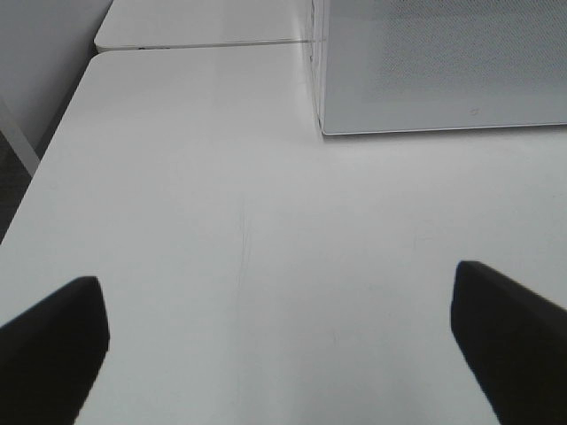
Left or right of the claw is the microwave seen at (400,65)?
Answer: Right
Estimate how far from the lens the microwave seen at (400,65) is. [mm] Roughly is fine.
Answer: 459 mm
